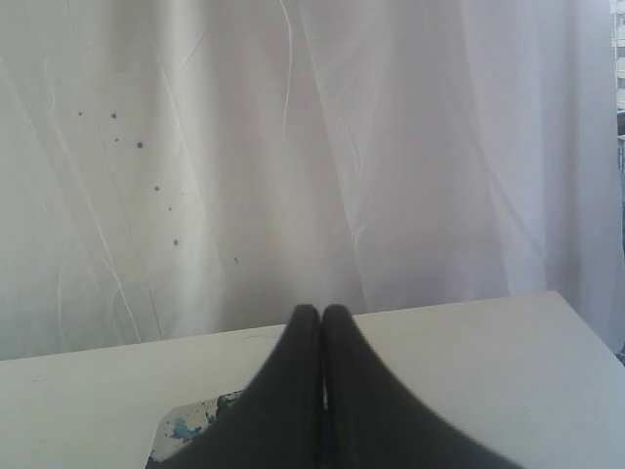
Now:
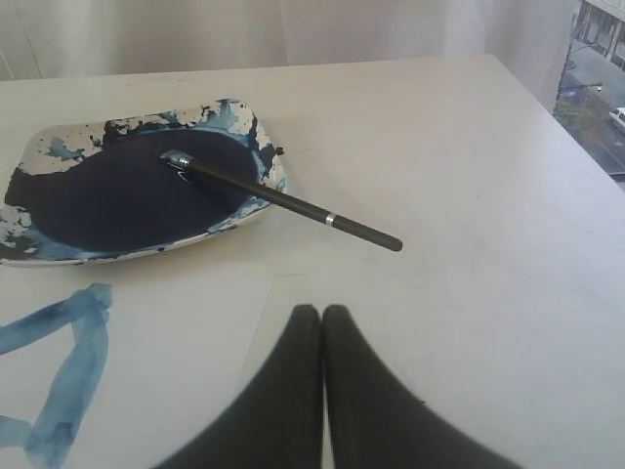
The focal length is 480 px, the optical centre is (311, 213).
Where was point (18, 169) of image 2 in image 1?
[150, 458]
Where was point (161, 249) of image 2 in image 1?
out of view
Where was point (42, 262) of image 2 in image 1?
out of view
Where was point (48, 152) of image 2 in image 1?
[172, 435]
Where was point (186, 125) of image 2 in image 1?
hidden
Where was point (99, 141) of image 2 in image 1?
[212, 417]
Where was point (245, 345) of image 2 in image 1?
out of view
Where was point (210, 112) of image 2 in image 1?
hidden
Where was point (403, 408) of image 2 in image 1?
on the gripper
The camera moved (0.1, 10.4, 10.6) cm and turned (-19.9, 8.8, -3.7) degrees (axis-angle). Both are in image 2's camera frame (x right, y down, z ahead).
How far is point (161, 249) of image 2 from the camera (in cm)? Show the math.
Match in image 1: out of view, so can't triangulate
Depth: about 35.4 cm
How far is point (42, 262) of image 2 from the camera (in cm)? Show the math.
Match in image 1: out of view, so can't triangulate
Depth: about 35.0 cm
